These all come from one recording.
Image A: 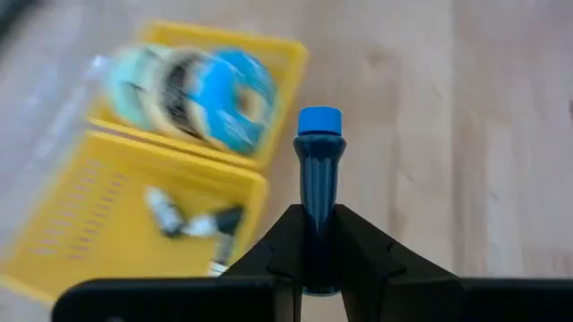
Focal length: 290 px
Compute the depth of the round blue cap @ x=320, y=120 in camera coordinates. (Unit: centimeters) 10.2 cm
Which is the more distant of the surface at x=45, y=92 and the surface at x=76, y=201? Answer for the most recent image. the surface at x=45, y=92
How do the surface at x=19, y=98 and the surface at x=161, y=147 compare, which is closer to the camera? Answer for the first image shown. the surface at x=161, y=147
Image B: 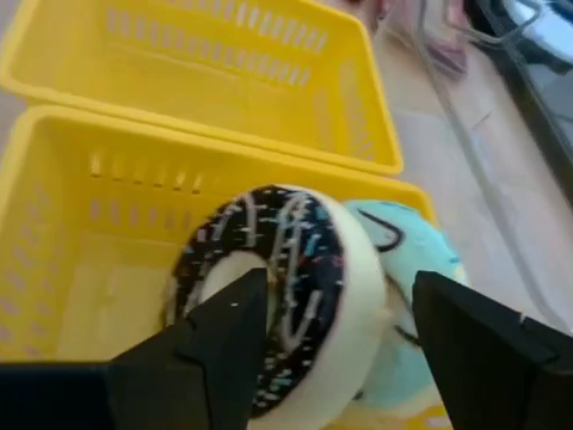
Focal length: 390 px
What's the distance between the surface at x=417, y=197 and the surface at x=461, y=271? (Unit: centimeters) 4.4 cm
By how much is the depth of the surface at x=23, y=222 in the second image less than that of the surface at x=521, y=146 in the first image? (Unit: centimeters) 12.3 cm
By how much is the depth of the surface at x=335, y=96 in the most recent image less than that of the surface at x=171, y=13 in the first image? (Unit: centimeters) 13.1 cm
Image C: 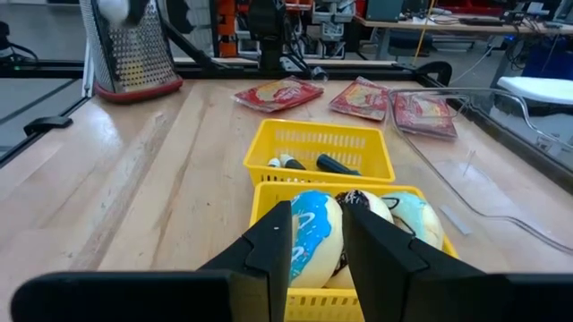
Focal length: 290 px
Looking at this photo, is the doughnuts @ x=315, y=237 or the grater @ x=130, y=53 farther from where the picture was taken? the grater
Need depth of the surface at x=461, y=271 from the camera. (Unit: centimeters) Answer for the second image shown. 12.7 cm
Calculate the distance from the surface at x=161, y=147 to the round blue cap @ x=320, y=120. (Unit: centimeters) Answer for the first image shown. 15.3 cm
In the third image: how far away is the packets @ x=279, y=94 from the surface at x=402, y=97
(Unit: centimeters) 22.8 cm
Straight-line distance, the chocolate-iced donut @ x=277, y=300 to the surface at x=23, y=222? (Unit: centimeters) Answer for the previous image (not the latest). 7.5 cm
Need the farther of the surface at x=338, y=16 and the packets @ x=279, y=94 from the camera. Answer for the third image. the surface at x=338, y=16
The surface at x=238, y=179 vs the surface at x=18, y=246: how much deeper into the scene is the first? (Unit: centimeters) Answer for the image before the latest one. 3.8 cm
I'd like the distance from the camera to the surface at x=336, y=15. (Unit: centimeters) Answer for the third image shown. 200.2 cm
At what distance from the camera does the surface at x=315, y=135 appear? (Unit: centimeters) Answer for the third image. 37.5 cm
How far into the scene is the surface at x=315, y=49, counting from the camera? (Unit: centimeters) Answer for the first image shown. 30.6 cm
